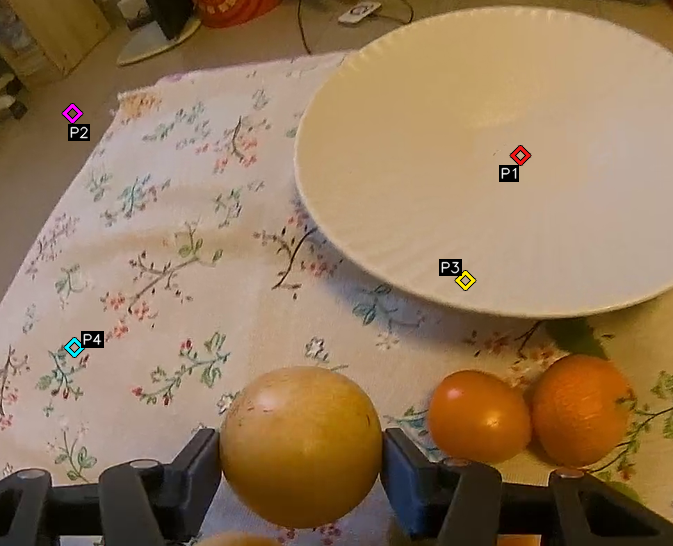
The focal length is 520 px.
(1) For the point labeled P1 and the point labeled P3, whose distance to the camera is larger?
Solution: The more distant is the point labeled P1.
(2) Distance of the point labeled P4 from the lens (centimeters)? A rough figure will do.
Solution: The depth is 26 cm.
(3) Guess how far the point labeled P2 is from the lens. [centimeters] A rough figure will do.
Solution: 126 cm or so.
